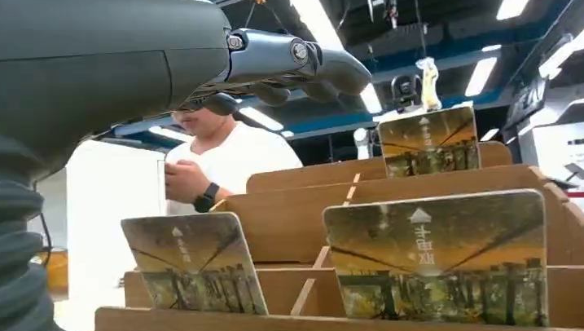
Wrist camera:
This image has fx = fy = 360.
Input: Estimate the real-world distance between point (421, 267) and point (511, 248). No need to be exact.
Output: approx. 2cm
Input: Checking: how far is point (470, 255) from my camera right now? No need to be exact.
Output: approx. 9cm
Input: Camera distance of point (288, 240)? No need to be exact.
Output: approx. 25cm
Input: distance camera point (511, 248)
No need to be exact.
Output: approx. 9cm
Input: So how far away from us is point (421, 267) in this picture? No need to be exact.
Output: approx. 10cm
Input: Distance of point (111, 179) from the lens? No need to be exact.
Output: approx. 59cm
